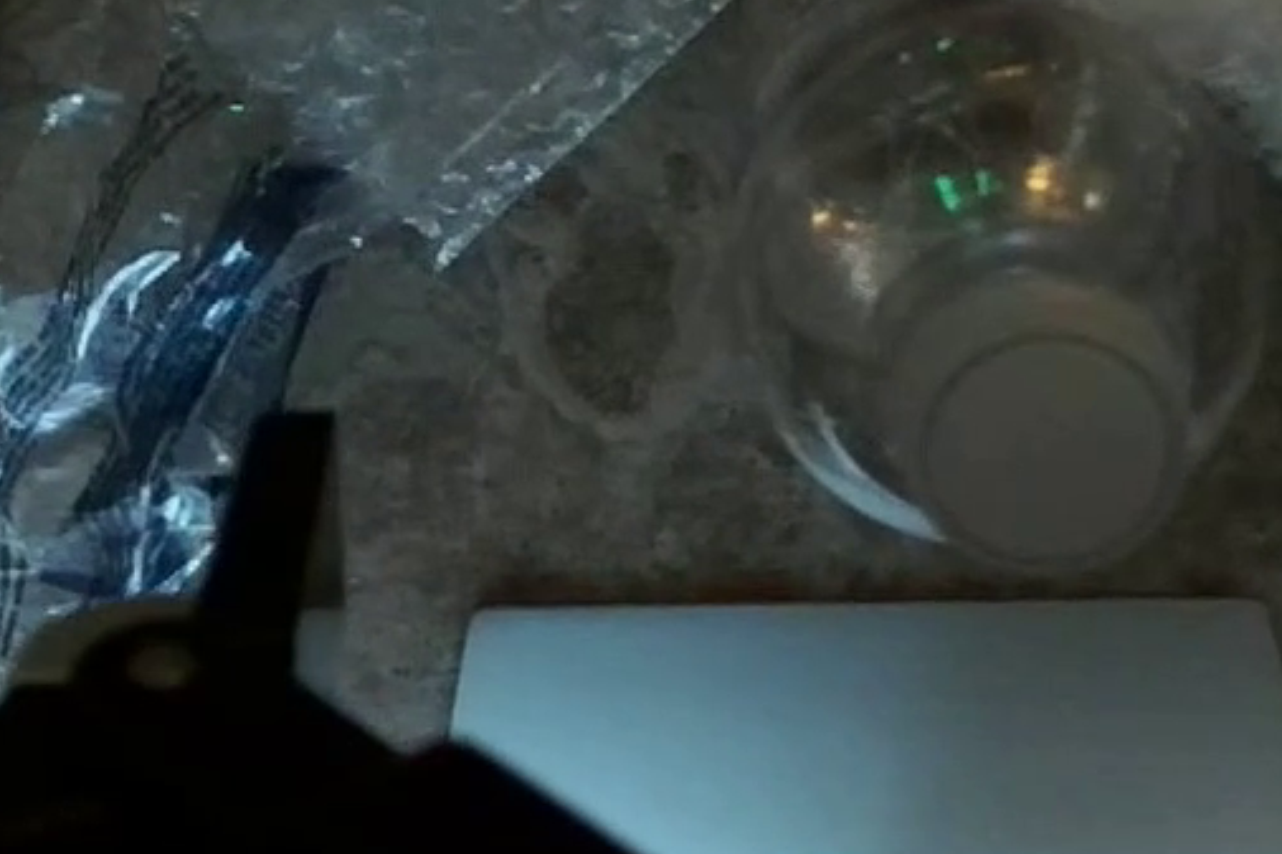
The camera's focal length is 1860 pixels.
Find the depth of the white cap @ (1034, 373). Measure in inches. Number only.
7.0
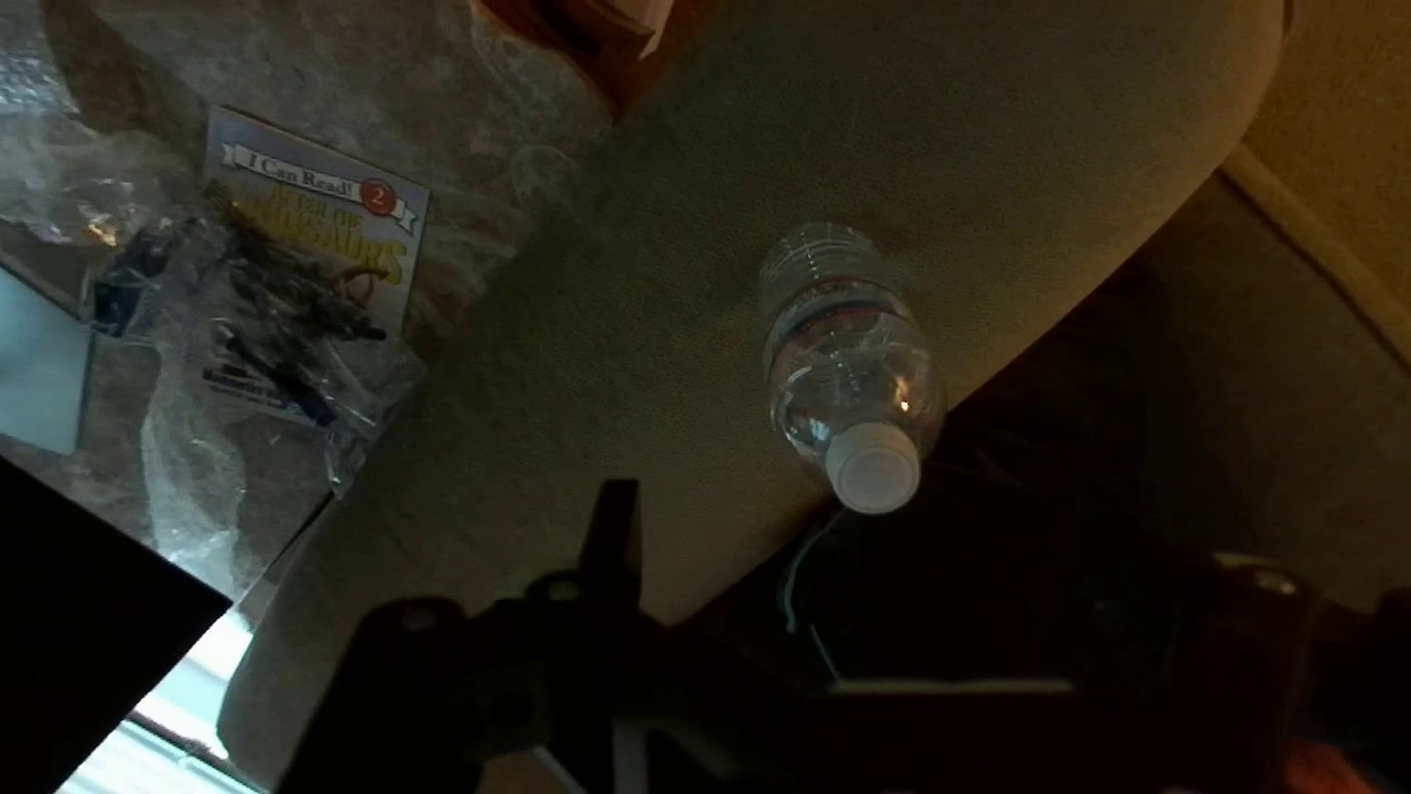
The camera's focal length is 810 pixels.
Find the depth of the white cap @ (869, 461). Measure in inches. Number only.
10.3
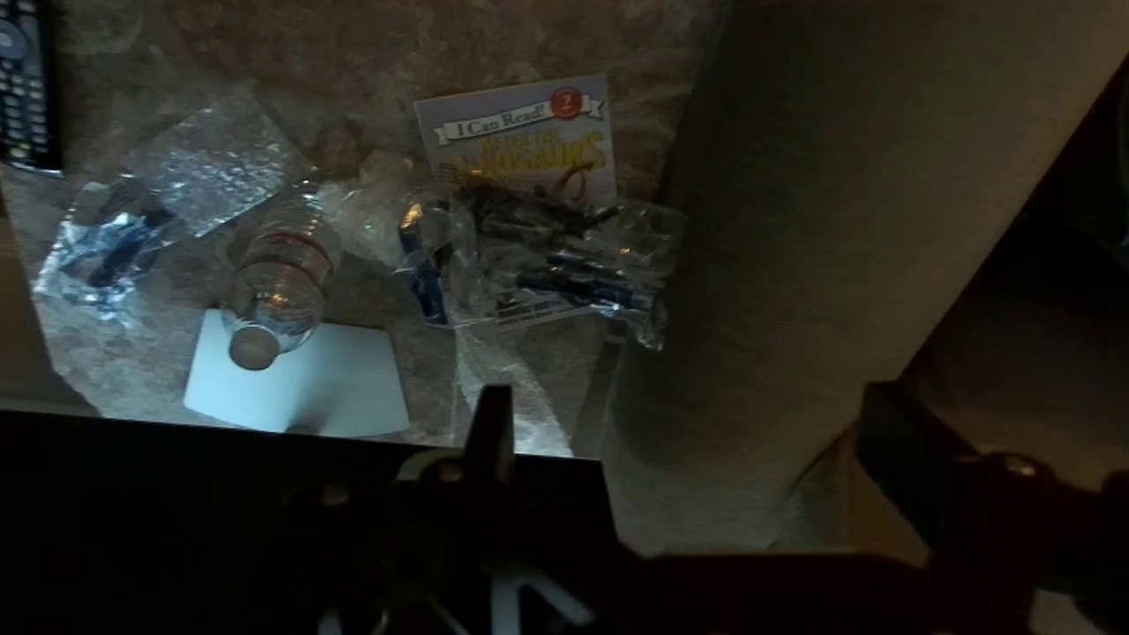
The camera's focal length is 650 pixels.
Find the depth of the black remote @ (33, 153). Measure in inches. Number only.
19.4
